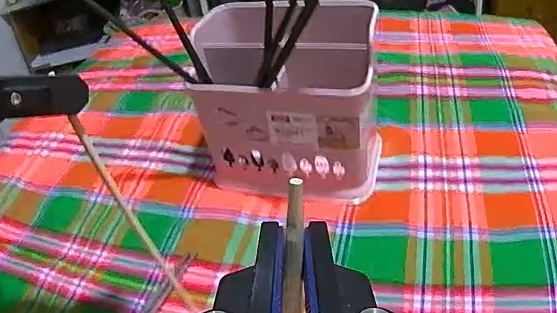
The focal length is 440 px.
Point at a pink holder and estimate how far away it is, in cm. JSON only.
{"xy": [292, 112], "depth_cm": 32.2}
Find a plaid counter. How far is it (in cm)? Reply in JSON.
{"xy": [503, 253], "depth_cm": 28.8}
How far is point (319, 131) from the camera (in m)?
0.328
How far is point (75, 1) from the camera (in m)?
1.489
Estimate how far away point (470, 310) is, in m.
0.259
